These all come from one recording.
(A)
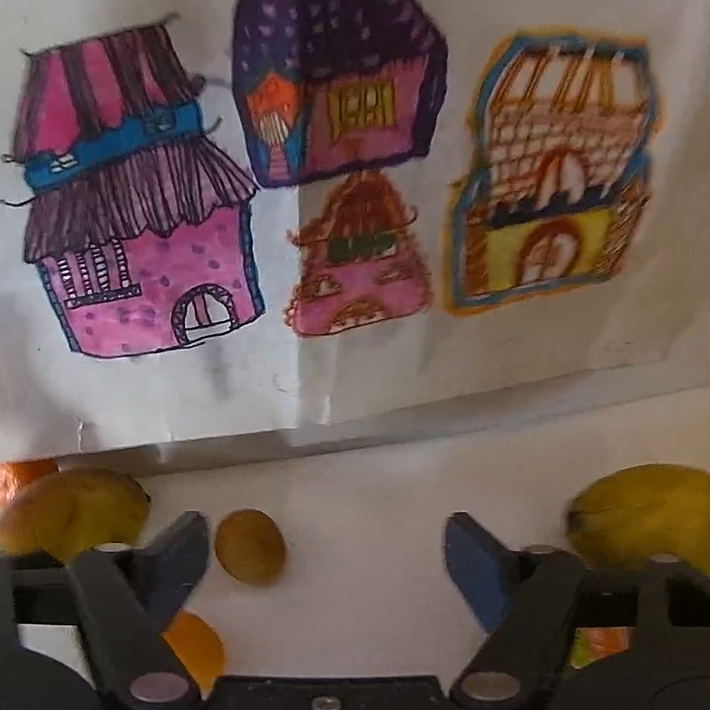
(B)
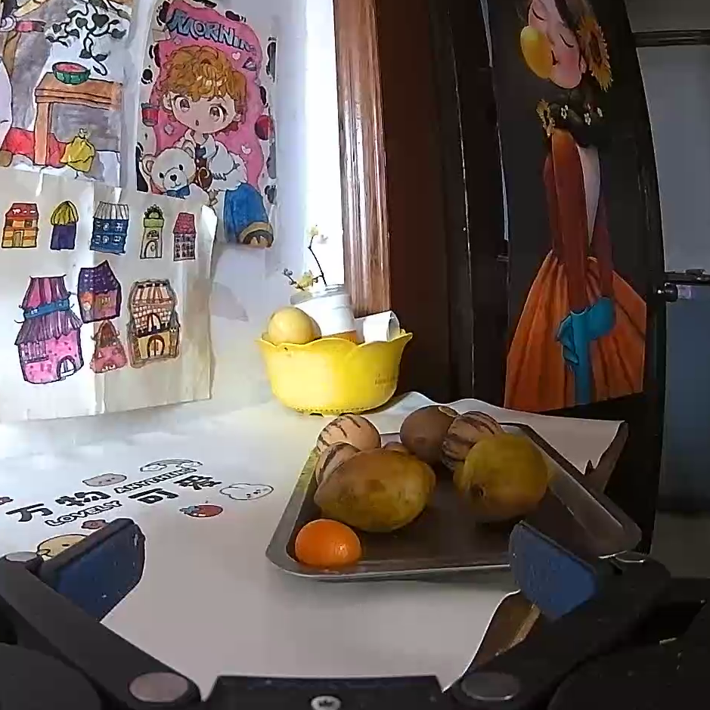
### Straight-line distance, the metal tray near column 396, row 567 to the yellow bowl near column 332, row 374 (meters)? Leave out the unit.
0.426

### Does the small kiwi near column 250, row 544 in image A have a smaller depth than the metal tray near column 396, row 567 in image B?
yes

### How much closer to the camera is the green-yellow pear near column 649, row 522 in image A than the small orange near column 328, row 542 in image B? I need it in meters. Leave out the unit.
0.102

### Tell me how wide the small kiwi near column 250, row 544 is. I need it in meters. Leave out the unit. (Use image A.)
0.032

